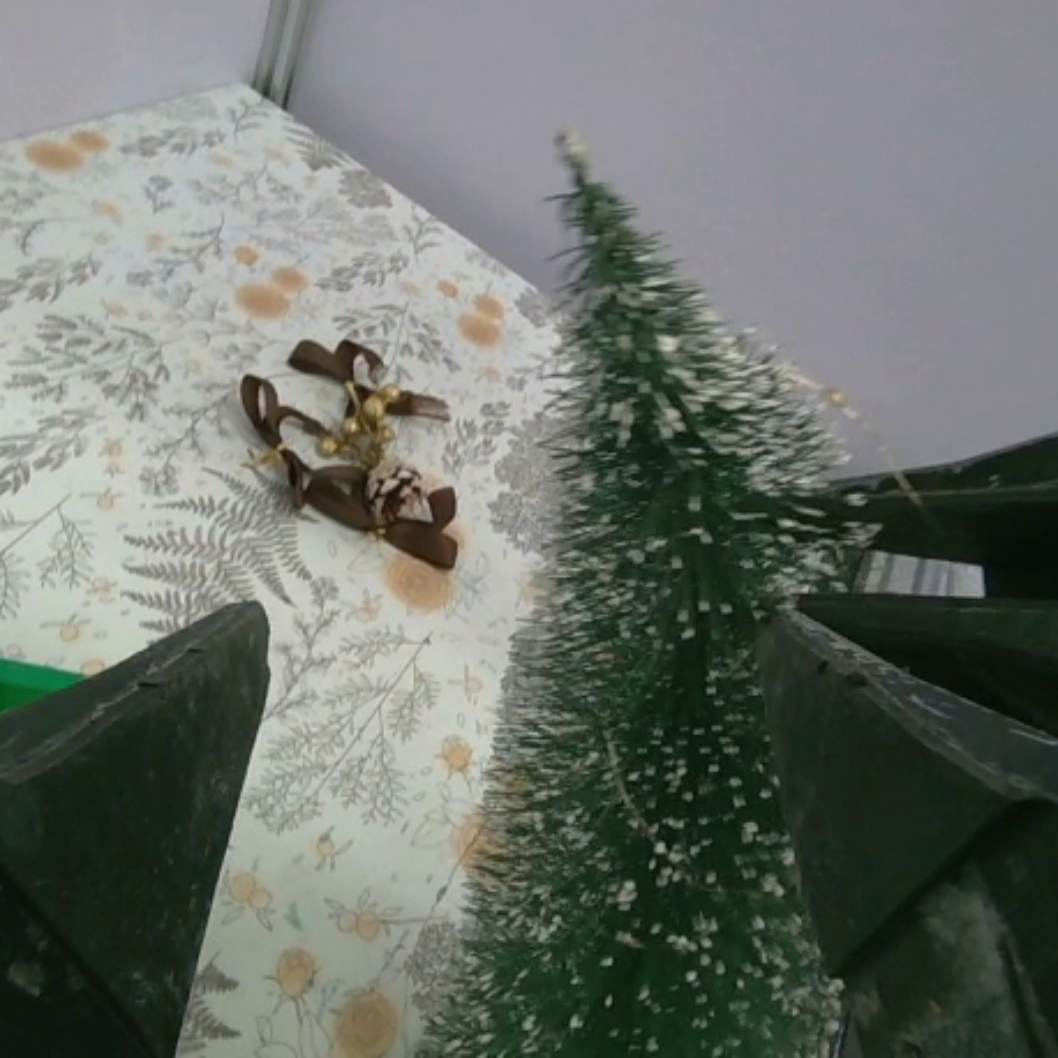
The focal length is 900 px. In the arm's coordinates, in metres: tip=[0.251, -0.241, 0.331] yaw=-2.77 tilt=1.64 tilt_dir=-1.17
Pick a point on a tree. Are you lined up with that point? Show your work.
Tree: pixel (636, 906)
Going straight down, the gripper lands: below the picture
Offset right in the picture ≈ 0.046 m
Offset up in the picture ≈ -0.022 m (as if seen from straight overhead; perspective puts the point's pixel above the landing spot)
Picture right, in the arm's axes = (cos(yaw), sin(yaw)) = (cos(-2.77), sin(-2.77)) = (-0.932, -0.363)
Picture up, in the arm's axes = (-sin(yaw), cos(yaw)) = (0.363, -0.932)
Move = offset right × picture right + offset up × picture up = 0.046 × (-0.932, -0.363) + (-0.022) × (0.363, -0.932) = (-0.051, 0.004) m
Goal = tip + move = (0.251, -0.241) + (-0.051, 0.004) = (0.200, -0.237) m
Distance to move = √((-0.051)² + 0.004²) = 0.051 m
Lined up (within 0.02 m)? 0.051 ≥ 0.02, so no
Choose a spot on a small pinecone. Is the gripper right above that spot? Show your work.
Small pinecone: pixel (393, 486)
Going straight down, the gripper lands: below the picture
Offset right in the picture ≈ 0.031 m
Offset up in the picture ≈ 0.316 m
Picture right, in the arm's axes = (cos(yaw), sin(yaw)) = (cos(-2.77), sin(-2.77)) = (-0.932, -0.363)
Picture up, in the arm's axes = (-sin(yaw), cos(yaw)) = (0.363, -0.932)
Move = offset right × picture right + offset up × picture up = 0.031 × (-0.932, -0.363) + 0.316 × (0.363, -0.932) = (0.086, -0.306) m
Goal = tip + move = (0.251, -0.241) + (0.086, -0.306) = (0.337, -0.547) m
Distance to move = √(0.086² + (-0.306)²) = 0.318 m
Lined up (within 0.02 m)? 0.318 ≥ 0.02, so no
